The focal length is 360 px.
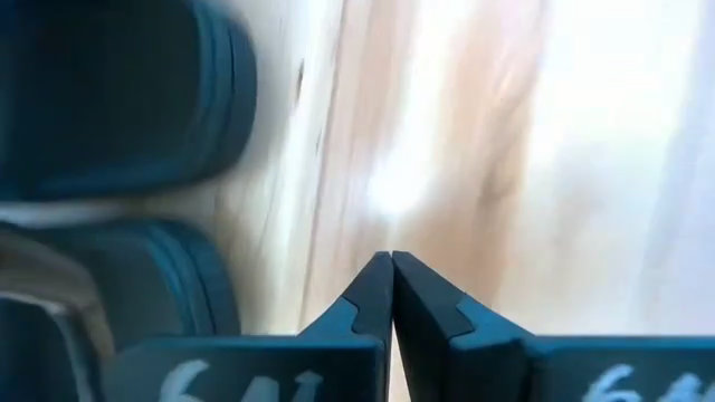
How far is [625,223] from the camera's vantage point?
0.114 metres

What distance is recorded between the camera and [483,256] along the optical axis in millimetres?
129

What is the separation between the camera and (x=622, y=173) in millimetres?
114

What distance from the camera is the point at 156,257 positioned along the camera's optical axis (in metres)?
0.139

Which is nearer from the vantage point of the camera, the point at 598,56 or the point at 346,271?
the point at 598,56

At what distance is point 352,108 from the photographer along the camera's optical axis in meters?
0.142

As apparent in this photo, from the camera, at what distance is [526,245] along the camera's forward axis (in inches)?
4.89

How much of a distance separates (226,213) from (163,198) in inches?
1.38

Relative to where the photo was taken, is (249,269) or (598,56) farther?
(249,269)

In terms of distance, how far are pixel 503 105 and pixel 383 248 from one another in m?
0.067

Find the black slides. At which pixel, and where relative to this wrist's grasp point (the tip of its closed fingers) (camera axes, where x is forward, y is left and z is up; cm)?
[123, 101], offset (3.7, 10.7, 6.2)

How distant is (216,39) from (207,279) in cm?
9.2

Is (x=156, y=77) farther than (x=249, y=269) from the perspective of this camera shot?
No

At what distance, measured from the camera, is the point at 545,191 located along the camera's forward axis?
122 mm

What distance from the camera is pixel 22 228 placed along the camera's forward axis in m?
0.160

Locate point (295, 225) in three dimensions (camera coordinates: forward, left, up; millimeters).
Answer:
(153, 27, -9)

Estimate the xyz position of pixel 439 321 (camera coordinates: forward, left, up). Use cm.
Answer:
(6.4, -1.4, -2.1)
